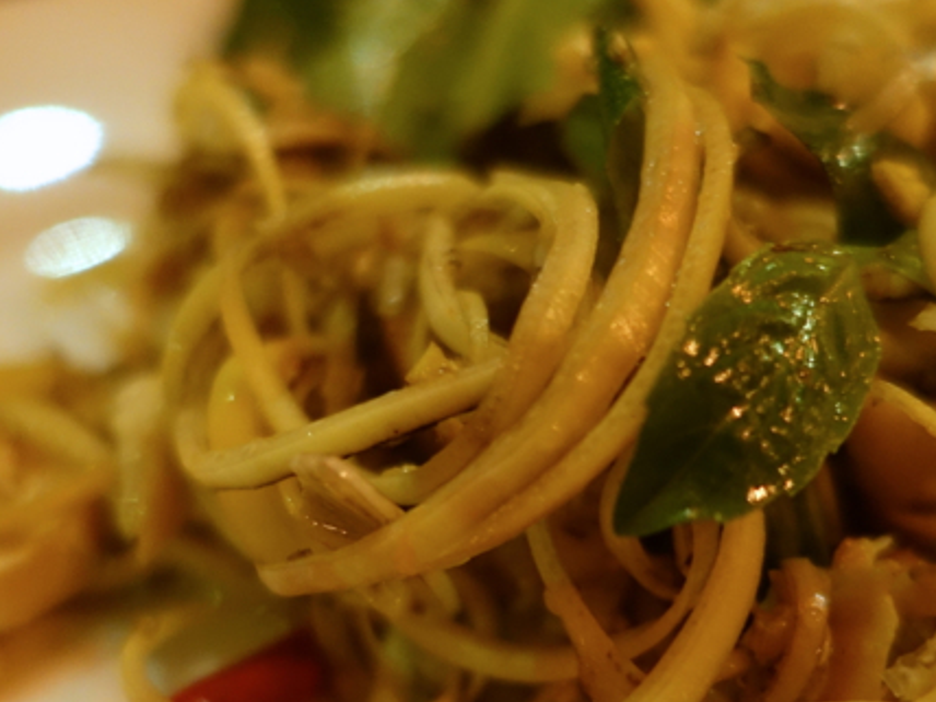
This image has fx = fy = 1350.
the green leafy garnish at (753, 390) camera distance: 99 mm
the point at (55, 602) depth (from camera): 146 mm
depth of the point at (744, 550): 112 mm
the point at (372, 344) depth value: 140 mm
the point at (311, 683) observed depth: 137 mm
